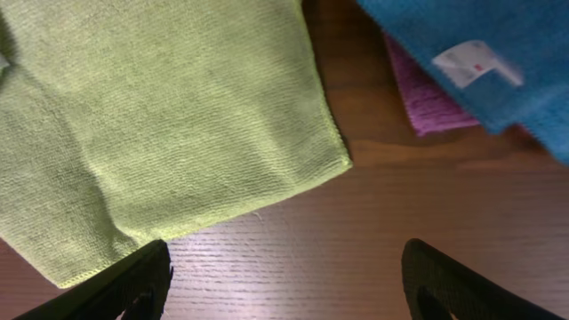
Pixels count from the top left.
(1) In terms of distance to the camera, which is greater: the surface at column 62, row 199 or the surface at column 393, row 60?
Solution: the surface at column 62, row 199
(2) Is it the surface at column 351, row 257 or the surface at column 444, row 34 that's farther from the camera?
Solution: the surface at column 351, row 257
(3) Find the depth of the surface at column 112, row 107.
Solution: approx. 17.1cm
